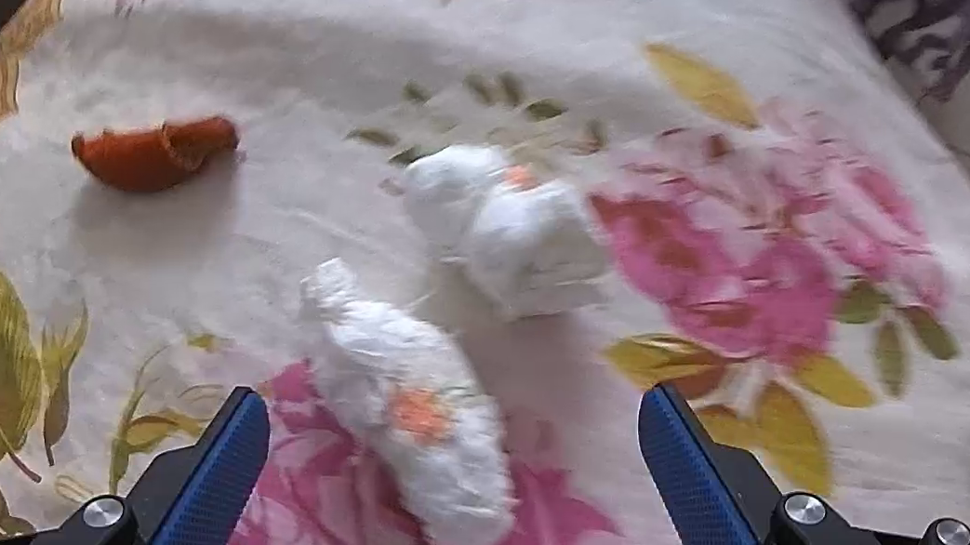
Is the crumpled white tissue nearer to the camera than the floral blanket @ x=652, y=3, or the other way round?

The crumpled white tissue

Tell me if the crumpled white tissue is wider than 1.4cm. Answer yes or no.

Yes

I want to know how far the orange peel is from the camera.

About 19.1cm

